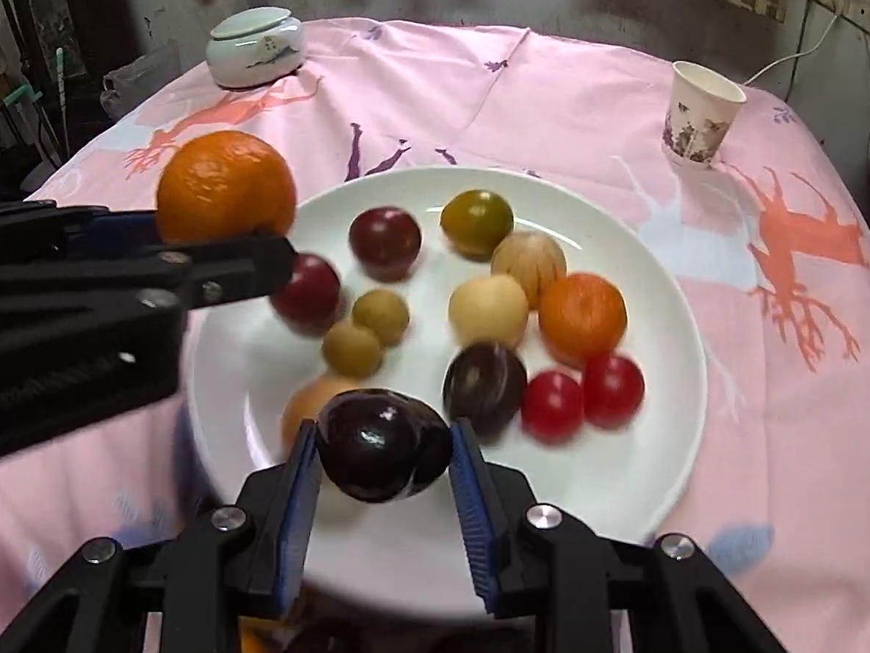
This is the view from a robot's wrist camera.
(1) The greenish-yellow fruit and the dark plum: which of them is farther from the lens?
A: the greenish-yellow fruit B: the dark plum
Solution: A: the greenish-yellow fruit
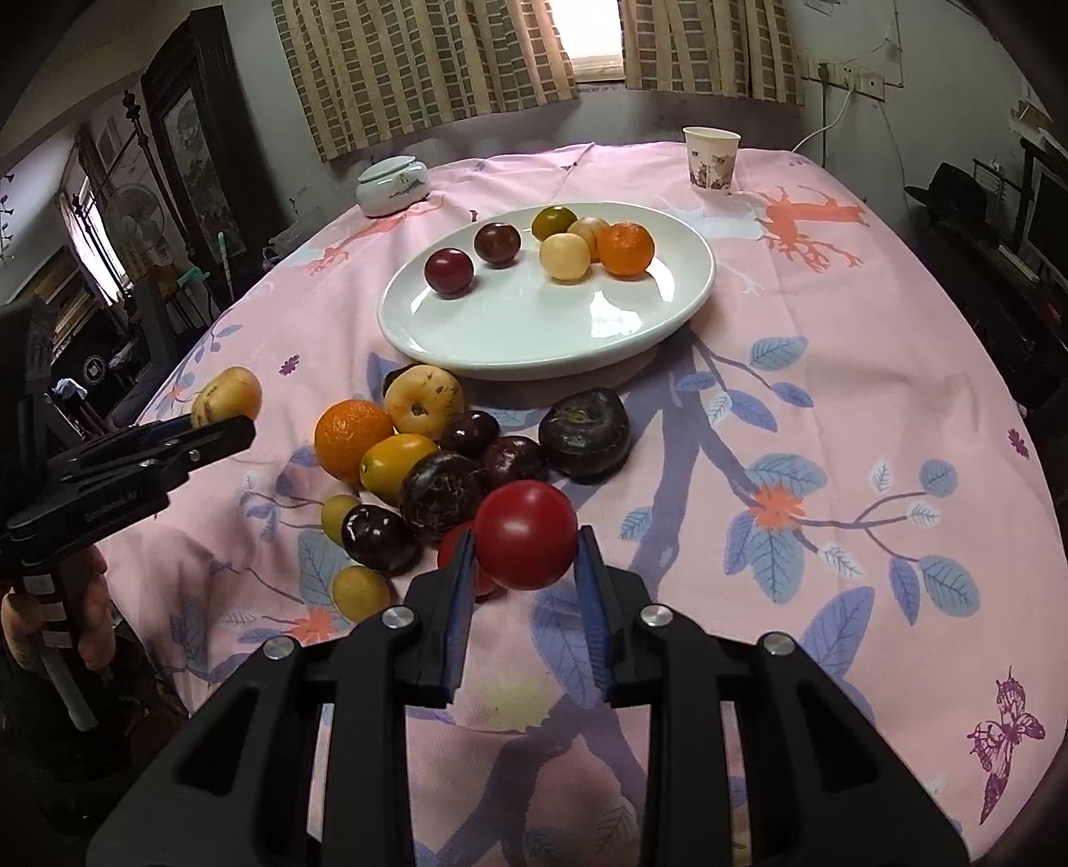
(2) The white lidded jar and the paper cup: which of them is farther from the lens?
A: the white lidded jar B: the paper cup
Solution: A: the white lidded jar
